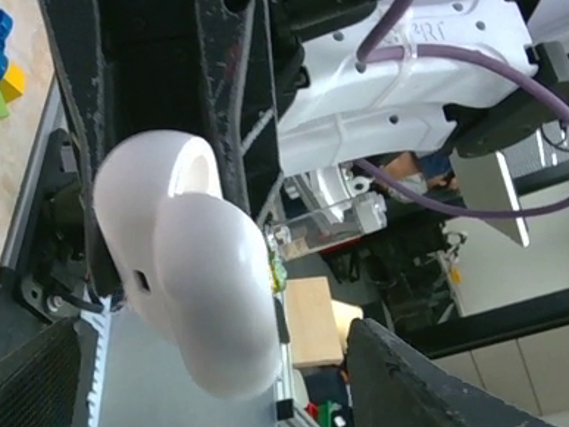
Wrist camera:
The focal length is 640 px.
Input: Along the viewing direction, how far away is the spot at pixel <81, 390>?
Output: 48.4 centimetres
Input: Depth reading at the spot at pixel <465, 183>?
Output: 120.2 centimetres
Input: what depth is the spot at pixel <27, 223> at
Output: 49.7 centimetres
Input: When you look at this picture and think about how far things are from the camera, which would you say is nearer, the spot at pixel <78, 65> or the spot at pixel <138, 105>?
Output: the spot at pixel <78, 65>
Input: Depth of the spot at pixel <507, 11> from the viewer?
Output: 43.9 centimetres
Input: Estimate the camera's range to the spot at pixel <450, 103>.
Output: 47.6 centimetres
